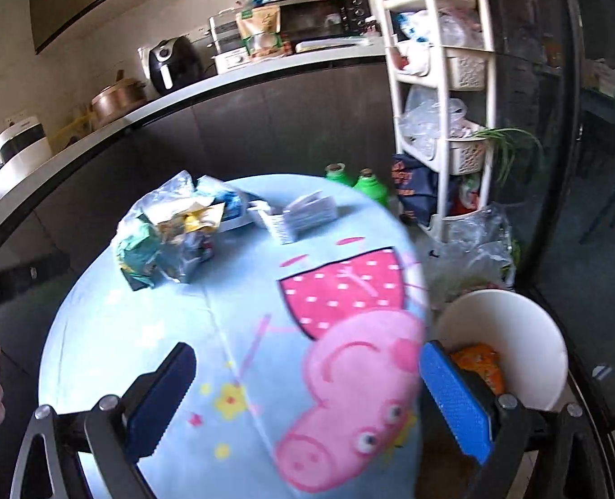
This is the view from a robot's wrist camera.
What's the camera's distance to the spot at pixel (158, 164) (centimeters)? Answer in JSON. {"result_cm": 110.4}
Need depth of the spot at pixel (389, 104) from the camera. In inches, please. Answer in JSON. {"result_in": 43.8}
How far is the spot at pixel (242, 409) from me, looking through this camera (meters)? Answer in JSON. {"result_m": 0.184}
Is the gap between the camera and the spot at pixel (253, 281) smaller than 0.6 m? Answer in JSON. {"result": true}
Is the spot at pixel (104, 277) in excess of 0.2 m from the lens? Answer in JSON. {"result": true}
